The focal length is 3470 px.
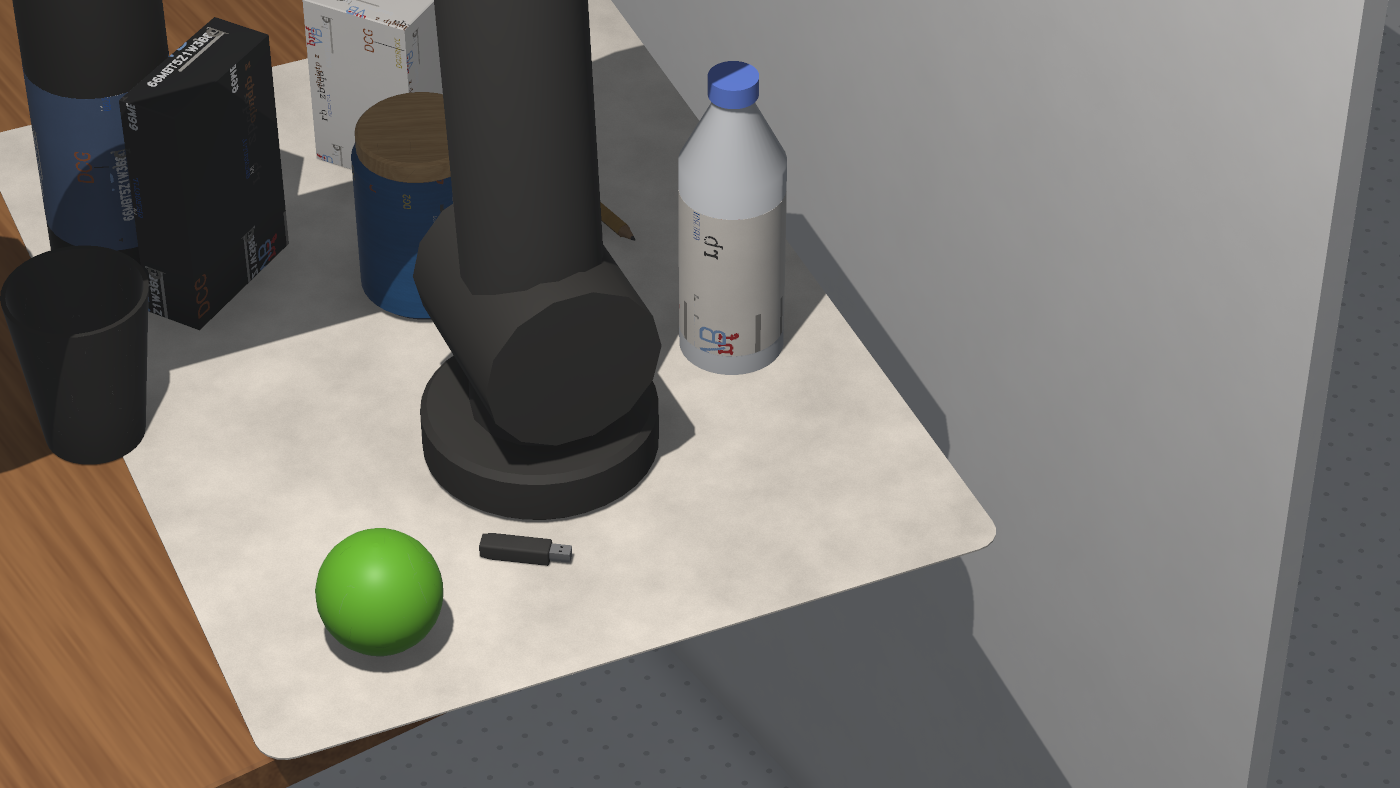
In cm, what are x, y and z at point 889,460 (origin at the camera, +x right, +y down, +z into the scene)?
(11.2, 3.9, 205.9)

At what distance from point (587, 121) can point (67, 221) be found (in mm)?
413

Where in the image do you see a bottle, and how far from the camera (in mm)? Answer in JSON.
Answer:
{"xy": [732, 230], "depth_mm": 2046}

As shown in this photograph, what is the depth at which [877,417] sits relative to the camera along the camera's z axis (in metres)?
2.089

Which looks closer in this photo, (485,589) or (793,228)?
(485,589)

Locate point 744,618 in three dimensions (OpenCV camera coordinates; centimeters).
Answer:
(2.5, 12.7, 195.7)

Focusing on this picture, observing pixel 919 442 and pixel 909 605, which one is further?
pixel 909 605

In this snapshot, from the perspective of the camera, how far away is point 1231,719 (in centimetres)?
246.7

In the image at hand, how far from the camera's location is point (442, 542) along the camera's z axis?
6.578 feet

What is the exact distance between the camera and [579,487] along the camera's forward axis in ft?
6.575

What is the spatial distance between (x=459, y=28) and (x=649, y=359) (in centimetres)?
24.8

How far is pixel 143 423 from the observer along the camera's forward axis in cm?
206.7

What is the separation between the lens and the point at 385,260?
83.81 inches

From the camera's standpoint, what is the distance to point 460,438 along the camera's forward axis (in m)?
2.021

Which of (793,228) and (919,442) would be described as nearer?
(919,442)

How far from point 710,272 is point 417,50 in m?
0.270

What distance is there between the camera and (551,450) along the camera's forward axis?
2.013 metres

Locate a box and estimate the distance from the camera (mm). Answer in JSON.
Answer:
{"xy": [205, 171], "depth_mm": 2096}

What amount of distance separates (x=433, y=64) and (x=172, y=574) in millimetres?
418
